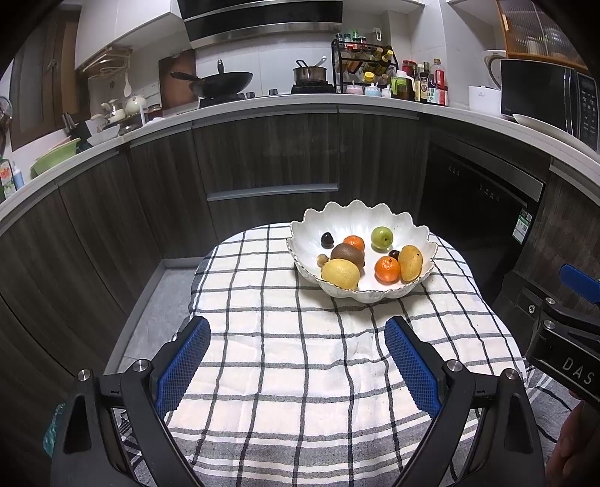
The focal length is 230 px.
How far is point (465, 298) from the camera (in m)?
0.35
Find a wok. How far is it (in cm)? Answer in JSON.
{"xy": [221, 81], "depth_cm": 78.6}
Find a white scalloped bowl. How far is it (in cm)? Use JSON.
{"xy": [375, 221], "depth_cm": 51.3}
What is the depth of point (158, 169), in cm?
85.8
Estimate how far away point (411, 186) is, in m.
0.95
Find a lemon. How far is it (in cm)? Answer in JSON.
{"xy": [340, 274], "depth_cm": 35.0}
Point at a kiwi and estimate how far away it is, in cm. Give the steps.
Position in the image: (348, 255)
Edges: (333, 249), (364, 260)
Size in pixels = √((364 - 333)² + (260 - 249)²) = 33 px
True size ≈ 5.9 cm
Depth = focal length × true size / size in pixels = 230 × 5.9 / 33 = 41.1 cm
